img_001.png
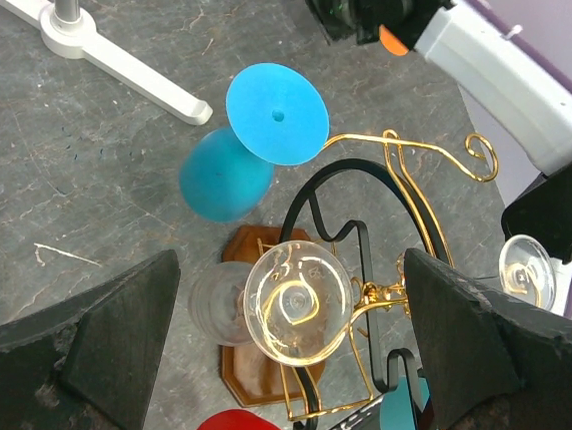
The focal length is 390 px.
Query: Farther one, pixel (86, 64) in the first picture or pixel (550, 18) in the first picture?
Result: pixel (550, 18) in the first picture
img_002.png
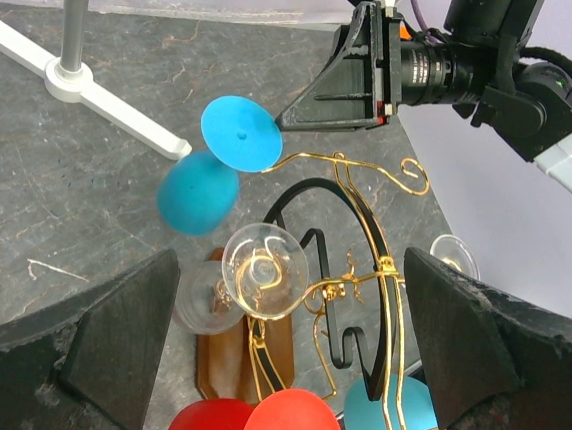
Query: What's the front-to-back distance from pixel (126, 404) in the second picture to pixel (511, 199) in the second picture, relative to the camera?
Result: 66.3 cm
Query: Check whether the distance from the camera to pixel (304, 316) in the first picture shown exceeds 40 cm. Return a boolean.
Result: false
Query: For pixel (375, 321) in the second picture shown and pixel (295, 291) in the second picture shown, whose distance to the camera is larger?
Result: pixel (375, 321) in the second picture shown
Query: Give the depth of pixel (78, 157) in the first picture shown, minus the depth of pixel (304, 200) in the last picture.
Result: -23.3 cm
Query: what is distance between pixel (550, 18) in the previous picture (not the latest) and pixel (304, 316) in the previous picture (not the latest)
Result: 71.4 cm
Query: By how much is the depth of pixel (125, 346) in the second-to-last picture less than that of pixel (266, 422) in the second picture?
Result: 14.2 cm
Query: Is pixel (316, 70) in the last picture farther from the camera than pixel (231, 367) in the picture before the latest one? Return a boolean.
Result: true
